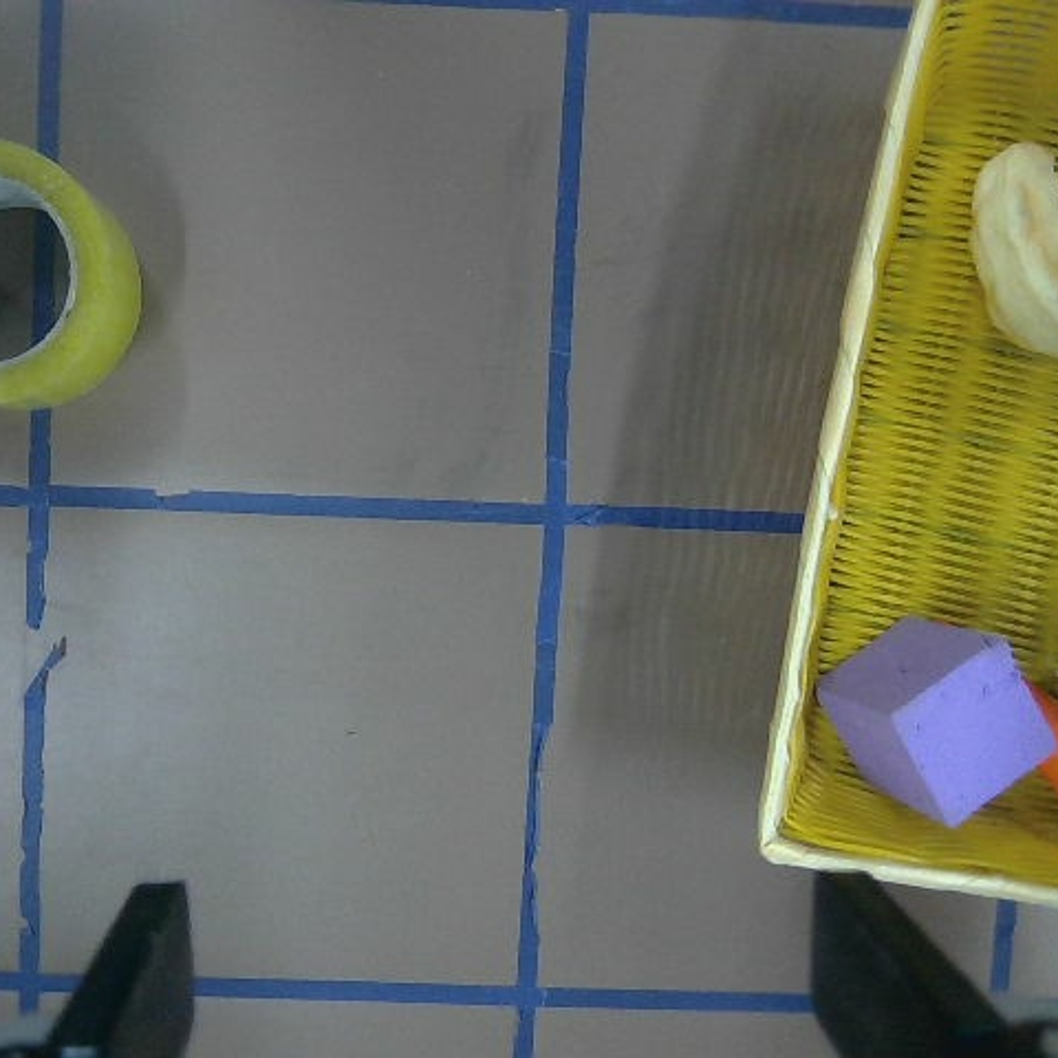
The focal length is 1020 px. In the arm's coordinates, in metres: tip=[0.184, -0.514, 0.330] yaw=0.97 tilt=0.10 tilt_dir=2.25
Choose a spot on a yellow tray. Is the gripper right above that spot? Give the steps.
Yellow tray: pixel (911, 519)
Where the gripper would land: (430, 649)
Error right in the image ~ 0.228 m
Error up in the image ~ 0.058 m
Image right, in the arm's axes = (cos(yaw), sin(yaw)) = (cos(0.97), sin(0.97)) = (0.565, 0.825)
Image up, in the arm's axes = (-sin(yaw), cos(yaw)) = (-0.825, 0.565)
Move = error right * image right + error up * image up = 0.228 * (0.565, 0.825) + 0.058 * (-0.825, 0.565) = (0.081, 0.221) m
Target = tip + move = (0.184, -0.514) + (0.081, 0.221) = (0.265, -0.293) m
Distance to move = sqrt(0.081**2 + 0.221**2) = 0.235 m
Lined up (within 0.02 m)? 0.235 >= 0.02, so no
